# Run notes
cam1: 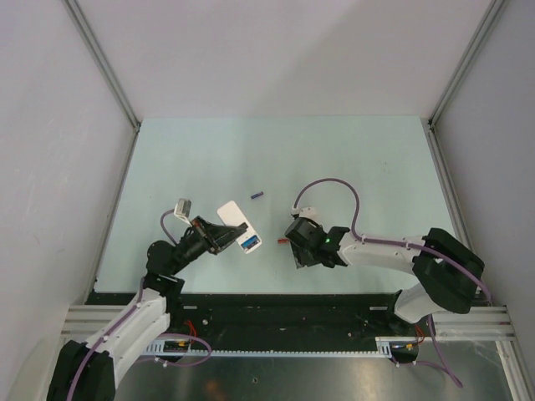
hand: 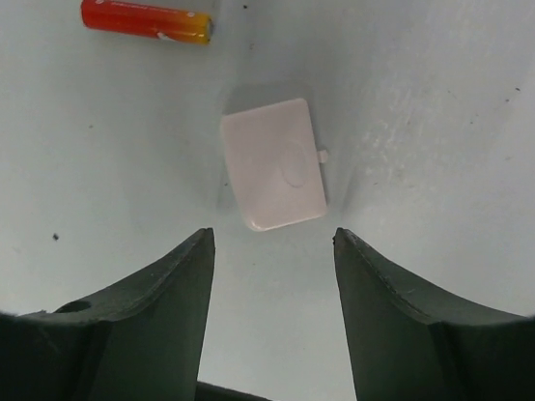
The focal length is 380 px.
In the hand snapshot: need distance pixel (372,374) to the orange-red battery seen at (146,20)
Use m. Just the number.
0.129
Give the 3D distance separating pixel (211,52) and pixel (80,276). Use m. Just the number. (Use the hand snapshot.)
0.119
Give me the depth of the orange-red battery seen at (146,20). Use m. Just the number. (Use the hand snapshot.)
0.127
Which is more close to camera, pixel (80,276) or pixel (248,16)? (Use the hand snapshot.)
pixel (248,16)
